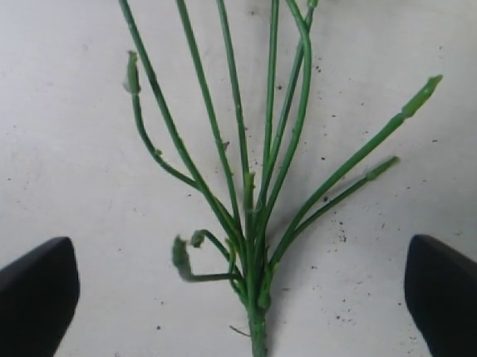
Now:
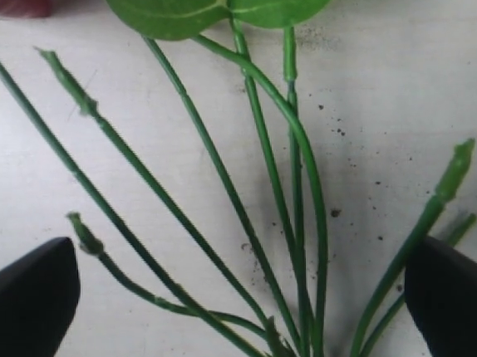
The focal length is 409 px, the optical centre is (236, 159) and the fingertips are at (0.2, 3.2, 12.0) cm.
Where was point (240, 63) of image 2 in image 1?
out of view
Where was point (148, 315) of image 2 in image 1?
[121, 177]
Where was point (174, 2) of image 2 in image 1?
out of view
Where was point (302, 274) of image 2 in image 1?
[271, 162]
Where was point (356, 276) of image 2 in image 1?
[297, 183]
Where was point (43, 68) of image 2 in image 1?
out of view
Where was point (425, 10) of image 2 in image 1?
out of view
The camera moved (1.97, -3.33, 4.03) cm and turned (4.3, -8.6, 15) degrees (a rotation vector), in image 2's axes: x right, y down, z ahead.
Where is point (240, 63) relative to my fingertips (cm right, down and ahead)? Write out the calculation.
Match in image 1: out of view, so can't triangulate
Estimated depth ~ 12.8 cm
Right of the camera = (x - centre x) * depth / focal length = (240 - 236) * 12.8 / 409 = 0.1 cm
Down from the camera = (y - centre y) * depth / focal length = (63 - 159) * 12.8 / 409 = -3.0 cm
From the fingertips = (right, down, depth) - fingertips = (0.1, -3.0, 12.8) - (0.2, 3.2, 12.0) = (-0.1, -6.2, 0.8) cm
Would closing now pinch that exact spot? no
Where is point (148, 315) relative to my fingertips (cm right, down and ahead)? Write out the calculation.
Match in image 1: (121, 177)
Lens distortion: small
With the camera's turn undone = (121, 177) rotated by (-4.3, 8.6, -15) degrees = (196, 227)
Parallax in y = 227 - 315 = -88 px
Pixels from centre = 227 - 159 = 68 px
Depth = (focal length * move down - pixels from centre * move ahead) / parallax = (409 * (-3.33) - 68 * 4.03) / (-88) = (-1361.97 - 274.04) / (-88) = -1636.01 / (-88) = 18.6 cm
Right of the camera = (x - centre x) * depth / focal length = (148 - 236) * 18.6 / 409 = -4.0 cm
Down from the camera = (y - centre y) * depth / focal length = (315 - 159) * 18.6 / 409 = 7.1 cm
From the fingertips = (right, down, depth) - fingertips = (-4.0, 7.1, 18.6) - (0.2, 3.2, 12.0) = (-4.2, 3.9, 6.6) cm
Would closing now pinch that exact spot? no
